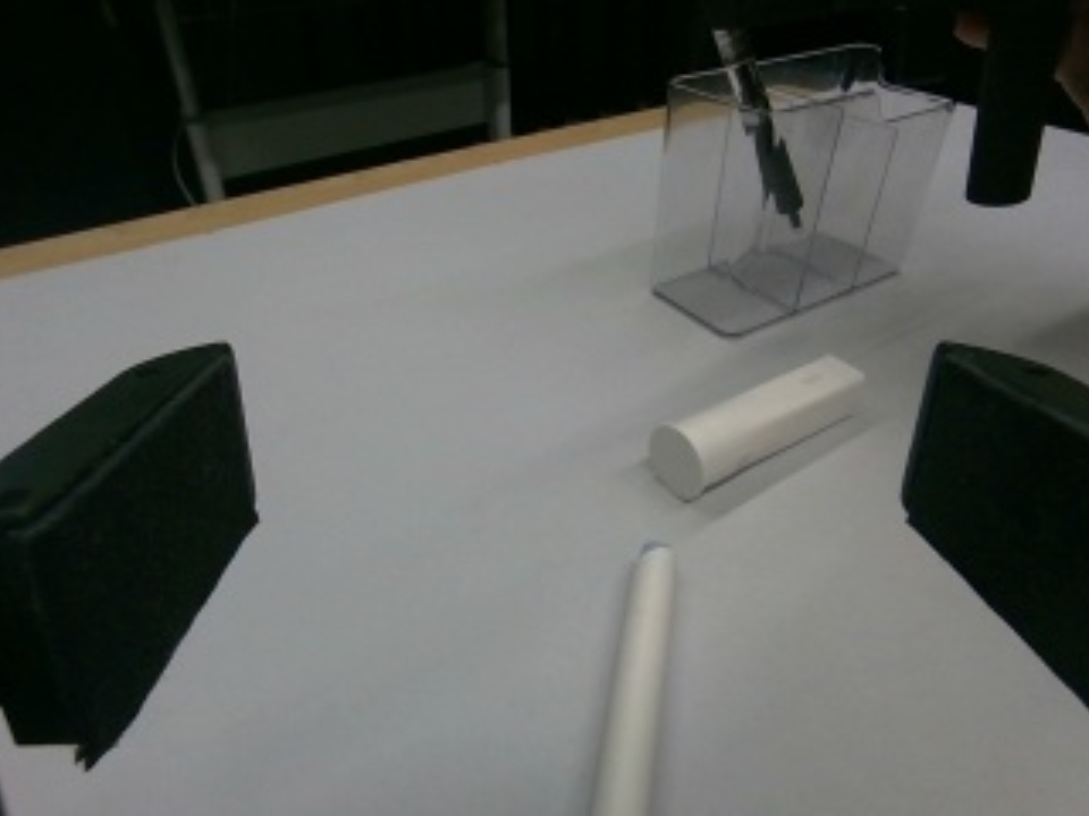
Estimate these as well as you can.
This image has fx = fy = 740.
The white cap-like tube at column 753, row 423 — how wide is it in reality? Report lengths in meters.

About 0.025 meters

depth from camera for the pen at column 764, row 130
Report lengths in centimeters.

About 28.7 centimeters

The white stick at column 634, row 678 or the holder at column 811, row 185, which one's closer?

The white stick

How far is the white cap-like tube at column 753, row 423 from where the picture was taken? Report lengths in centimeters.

About 26.1 centimeters

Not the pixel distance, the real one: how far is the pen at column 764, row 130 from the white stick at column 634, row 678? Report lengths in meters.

About 0.212 meters

